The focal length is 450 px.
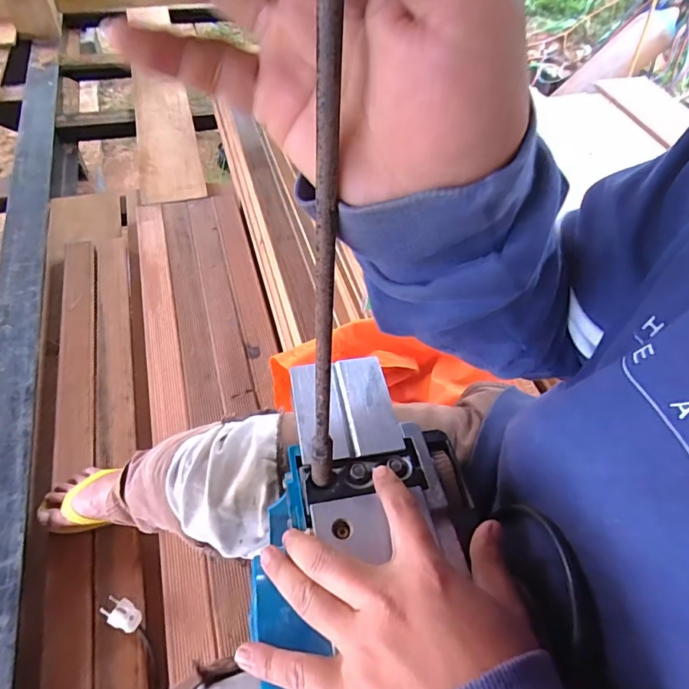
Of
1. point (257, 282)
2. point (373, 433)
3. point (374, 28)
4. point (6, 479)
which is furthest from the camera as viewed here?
point (257, 282)

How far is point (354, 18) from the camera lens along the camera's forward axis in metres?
0.140

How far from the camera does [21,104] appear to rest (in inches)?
57.41

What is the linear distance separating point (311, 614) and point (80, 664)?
0.646 metres

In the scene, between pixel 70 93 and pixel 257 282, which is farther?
pixel 70 93

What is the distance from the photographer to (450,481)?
318mm

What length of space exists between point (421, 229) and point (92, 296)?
1.120 meters

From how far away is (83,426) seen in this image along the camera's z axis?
0.848 meters

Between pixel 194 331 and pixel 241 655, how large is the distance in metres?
0.804

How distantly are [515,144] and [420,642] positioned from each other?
0.211 metres

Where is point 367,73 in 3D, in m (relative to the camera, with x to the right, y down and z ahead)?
(0.007, -0.088, 0.144)

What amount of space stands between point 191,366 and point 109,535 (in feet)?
1.110

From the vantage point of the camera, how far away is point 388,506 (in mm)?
271

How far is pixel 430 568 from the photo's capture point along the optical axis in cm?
23.5

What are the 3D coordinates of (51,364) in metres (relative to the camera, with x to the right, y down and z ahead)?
(-0.671, 0.044, 0.985)

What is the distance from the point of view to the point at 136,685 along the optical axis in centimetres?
65.1

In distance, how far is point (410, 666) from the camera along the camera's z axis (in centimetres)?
21.1

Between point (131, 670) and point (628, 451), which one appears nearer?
point (628, 451)

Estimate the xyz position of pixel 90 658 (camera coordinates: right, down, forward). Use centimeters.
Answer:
(-38.0, 46.6, 66.3)

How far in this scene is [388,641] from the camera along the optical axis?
0.218 metres

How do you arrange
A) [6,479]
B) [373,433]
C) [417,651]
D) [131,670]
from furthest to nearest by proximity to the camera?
1. [6,479]
2. [131,670]
3. [373,433]
4. [417,651]

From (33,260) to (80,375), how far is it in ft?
1.185
